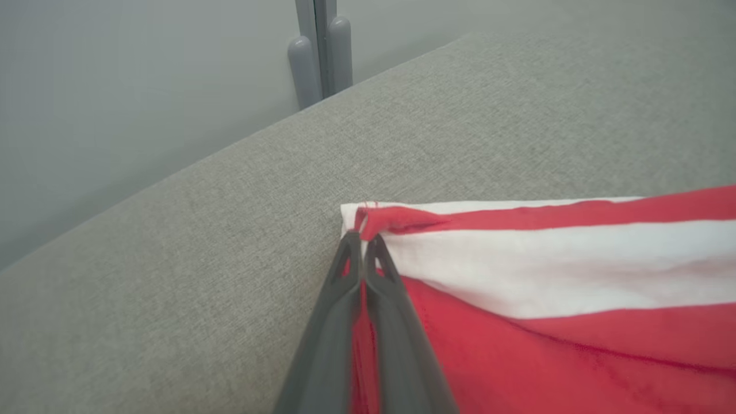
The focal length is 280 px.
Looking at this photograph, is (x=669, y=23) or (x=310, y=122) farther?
(x=669, y=23)

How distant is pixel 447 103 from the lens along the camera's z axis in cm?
18.1

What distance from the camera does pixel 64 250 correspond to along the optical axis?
12.4cm

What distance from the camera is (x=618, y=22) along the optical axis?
27.1cm

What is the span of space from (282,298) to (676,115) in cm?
30.0

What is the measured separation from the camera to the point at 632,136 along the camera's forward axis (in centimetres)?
18.0

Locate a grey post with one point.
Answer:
(318,51)

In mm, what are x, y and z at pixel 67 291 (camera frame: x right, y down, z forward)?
(-128, 31, 114)

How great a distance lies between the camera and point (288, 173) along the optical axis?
0.149 meters

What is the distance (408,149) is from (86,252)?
0.165 meters

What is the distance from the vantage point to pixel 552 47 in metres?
0.229

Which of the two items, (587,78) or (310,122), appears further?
(587,78)

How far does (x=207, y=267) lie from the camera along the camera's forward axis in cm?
12.2

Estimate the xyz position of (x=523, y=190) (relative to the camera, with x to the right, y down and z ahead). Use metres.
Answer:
(0.083, -0.016, 0.149)

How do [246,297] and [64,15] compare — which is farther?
[64,15]

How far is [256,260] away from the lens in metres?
0.124
